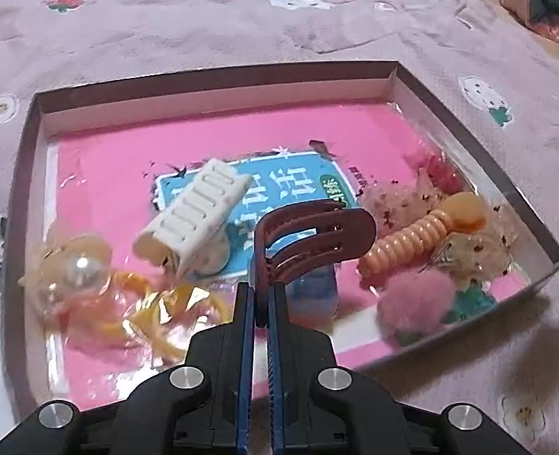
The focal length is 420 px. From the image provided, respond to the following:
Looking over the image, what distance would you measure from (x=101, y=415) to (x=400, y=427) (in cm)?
5.7

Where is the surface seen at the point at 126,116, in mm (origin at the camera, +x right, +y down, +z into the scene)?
(-114, -82, 289)

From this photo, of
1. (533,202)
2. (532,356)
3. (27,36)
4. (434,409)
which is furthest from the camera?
(27,36)

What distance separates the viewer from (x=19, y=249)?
0.608 ft

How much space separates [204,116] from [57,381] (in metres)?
0.218

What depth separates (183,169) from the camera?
27.2 cm

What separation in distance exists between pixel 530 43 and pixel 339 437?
0.698 m

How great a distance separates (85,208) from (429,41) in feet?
1.404

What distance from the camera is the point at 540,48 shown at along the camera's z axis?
529 mm

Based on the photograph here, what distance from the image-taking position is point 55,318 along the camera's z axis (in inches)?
7.53

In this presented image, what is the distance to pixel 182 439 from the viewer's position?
6.8cm

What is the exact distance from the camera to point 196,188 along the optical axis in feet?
0.694

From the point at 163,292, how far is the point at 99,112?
0.161m

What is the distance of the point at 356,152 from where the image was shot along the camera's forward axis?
12.15 inches

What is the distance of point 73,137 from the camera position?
0.277 m

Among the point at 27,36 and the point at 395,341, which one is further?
the point at 27,36

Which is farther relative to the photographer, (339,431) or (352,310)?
(352,310)

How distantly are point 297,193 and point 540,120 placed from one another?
30.8 centimetres

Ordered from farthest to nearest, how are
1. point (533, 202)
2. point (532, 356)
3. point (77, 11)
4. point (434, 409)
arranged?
point (77, 11), point (533, 202), point (532, 356), point (434, 409)

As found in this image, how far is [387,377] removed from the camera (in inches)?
7.80

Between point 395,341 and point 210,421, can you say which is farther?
point 395,341

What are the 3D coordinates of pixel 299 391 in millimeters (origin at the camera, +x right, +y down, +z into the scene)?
(4, 34, 81)

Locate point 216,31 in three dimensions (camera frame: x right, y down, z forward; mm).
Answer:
(-63, -200, 390)
